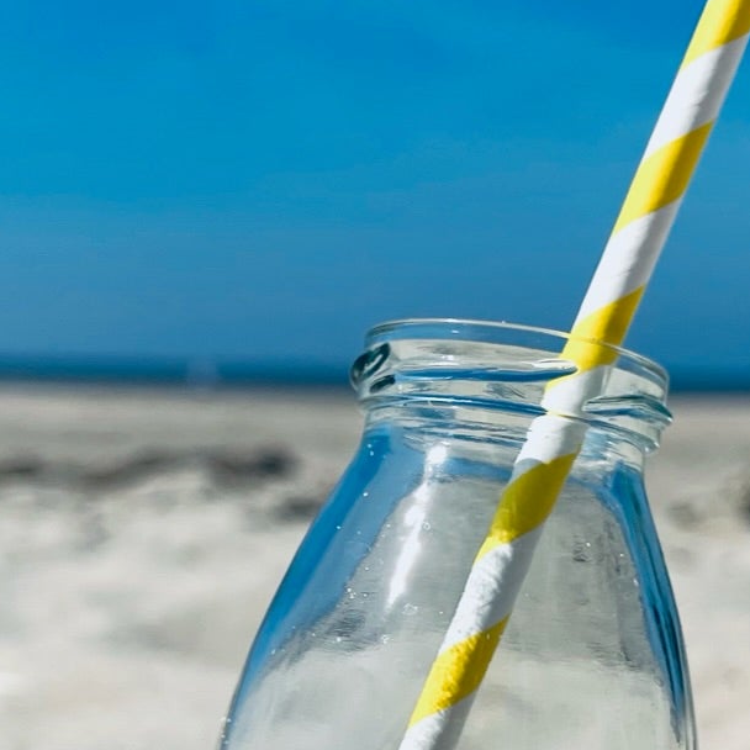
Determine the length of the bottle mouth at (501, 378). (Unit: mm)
43 mm.
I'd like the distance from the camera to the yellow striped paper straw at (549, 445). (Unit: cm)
34.2 cm.
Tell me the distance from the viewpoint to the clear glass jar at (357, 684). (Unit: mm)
369 mm.
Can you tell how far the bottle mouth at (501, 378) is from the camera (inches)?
14.1 in.
